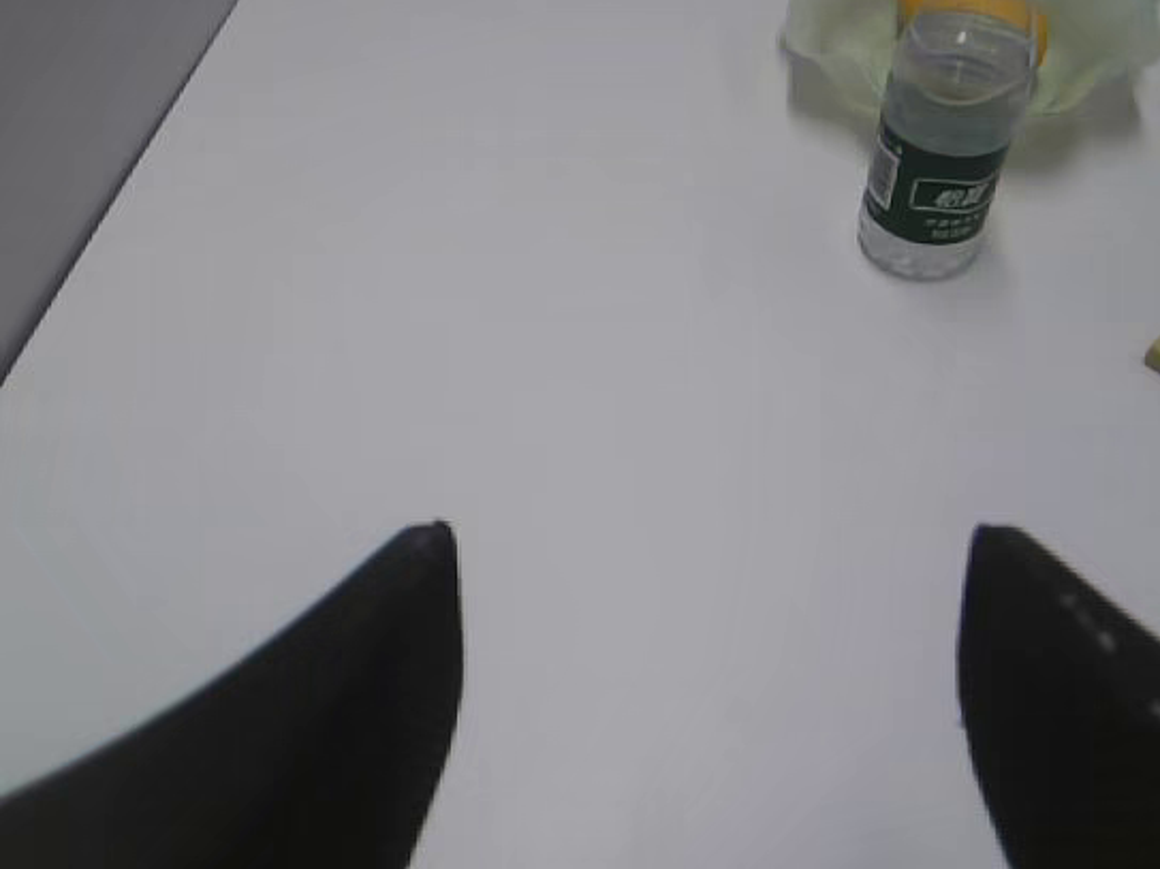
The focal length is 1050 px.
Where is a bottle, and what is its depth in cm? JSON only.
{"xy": [962, 80], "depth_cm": 42.7}
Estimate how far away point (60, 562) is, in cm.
39.1
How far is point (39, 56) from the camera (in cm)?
46.4
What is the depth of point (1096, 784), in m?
0.08
